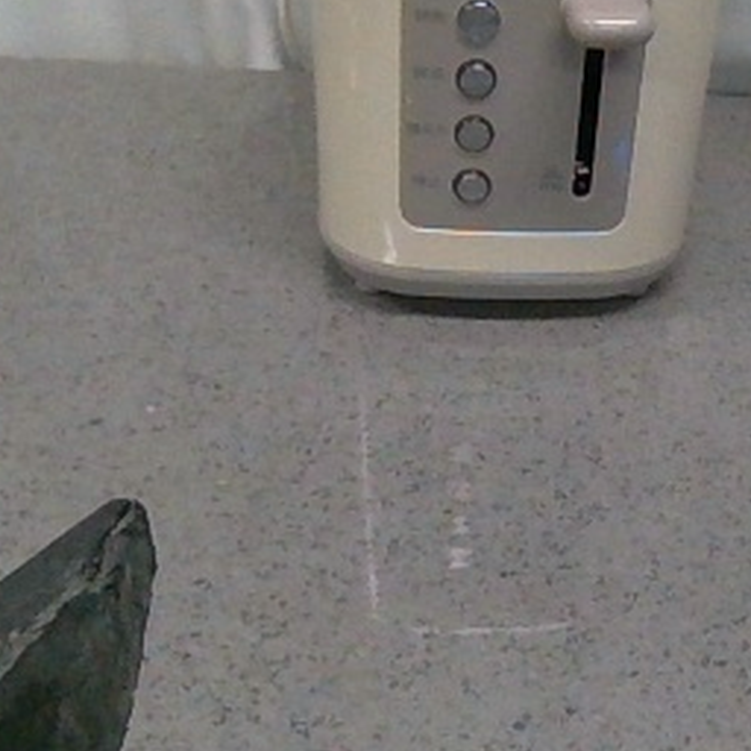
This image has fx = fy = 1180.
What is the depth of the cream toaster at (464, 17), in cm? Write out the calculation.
Physical size ≈ 14.4 cm
Opposite edges: (315, 17), (714, 17)
Apparent size = 714 - 315 = 399 px
Distance = focal length · physical size / apparent size = 1180 · 14.4 / 399 = 42.6 cm
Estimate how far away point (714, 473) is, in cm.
41.4
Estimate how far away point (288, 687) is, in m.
0.32
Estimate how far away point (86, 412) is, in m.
0.42
